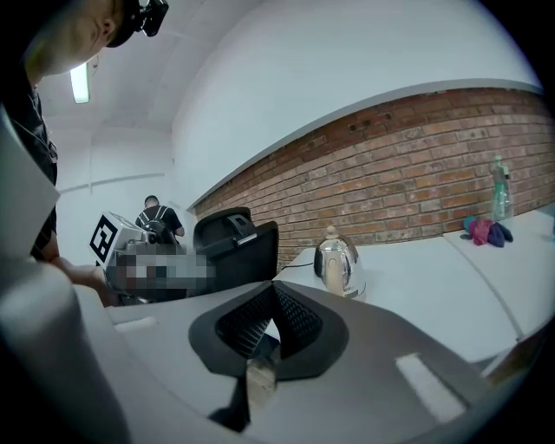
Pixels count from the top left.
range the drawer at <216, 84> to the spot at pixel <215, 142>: Not in the image
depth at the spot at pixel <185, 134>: 1.528 metres
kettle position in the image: <337, 264>
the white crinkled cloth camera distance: White crinkled cloth not visible
